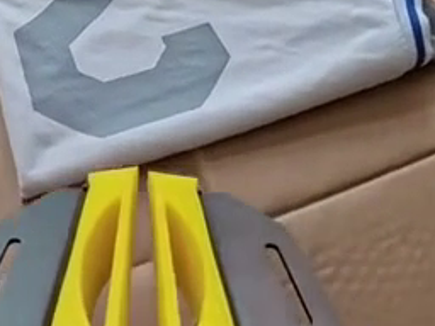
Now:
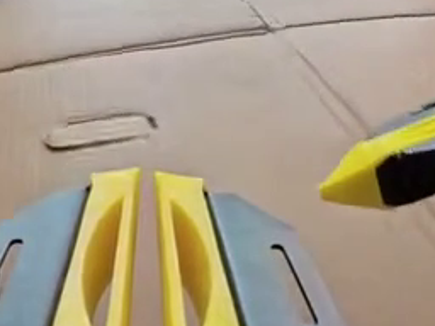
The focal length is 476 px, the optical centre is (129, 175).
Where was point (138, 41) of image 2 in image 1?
out of view
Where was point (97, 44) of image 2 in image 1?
out of view
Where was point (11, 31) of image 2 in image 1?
out of view
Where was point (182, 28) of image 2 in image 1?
out of view
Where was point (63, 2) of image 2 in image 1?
out of view
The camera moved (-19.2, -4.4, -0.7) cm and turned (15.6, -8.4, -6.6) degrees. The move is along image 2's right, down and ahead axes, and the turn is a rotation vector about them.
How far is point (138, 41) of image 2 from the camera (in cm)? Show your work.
Match in image 1: out of view, so can't triangulate
Estimated depth ~ 61.5 cm
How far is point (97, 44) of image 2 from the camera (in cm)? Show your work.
Match in image 1: out of view, so can't triangulate
Estimated depth ~ 61.7 cm
